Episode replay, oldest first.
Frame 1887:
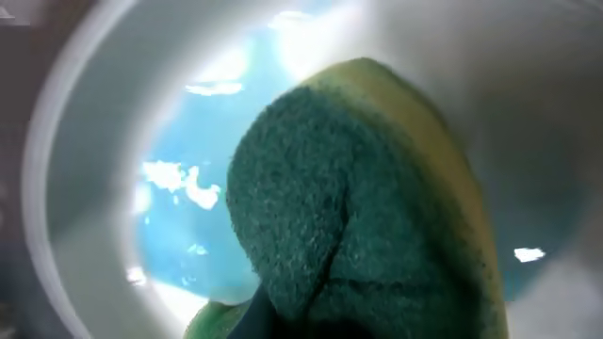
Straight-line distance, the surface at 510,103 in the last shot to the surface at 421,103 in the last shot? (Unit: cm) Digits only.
2.2
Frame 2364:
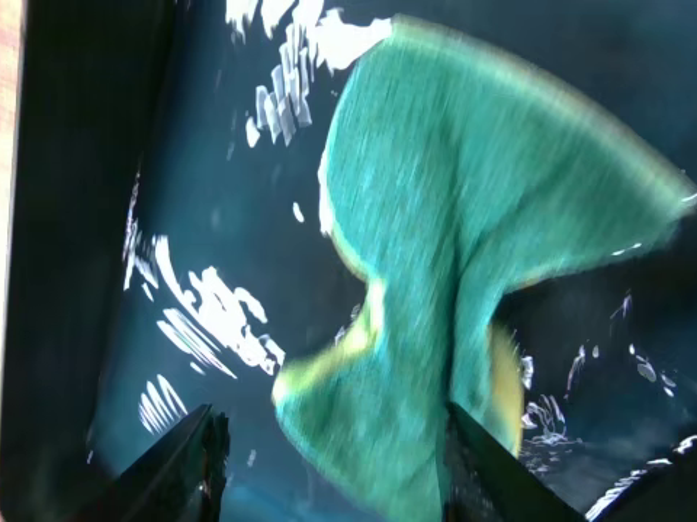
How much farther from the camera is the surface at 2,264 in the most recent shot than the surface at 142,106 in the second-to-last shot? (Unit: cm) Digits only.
8.3
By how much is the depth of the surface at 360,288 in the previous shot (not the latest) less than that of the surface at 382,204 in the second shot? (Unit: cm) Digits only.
2.4
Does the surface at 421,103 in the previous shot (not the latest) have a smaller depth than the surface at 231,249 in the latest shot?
Yes
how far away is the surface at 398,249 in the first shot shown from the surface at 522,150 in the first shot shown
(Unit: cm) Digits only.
4.7
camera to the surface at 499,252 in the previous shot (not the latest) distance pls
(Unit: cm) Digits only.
9.4
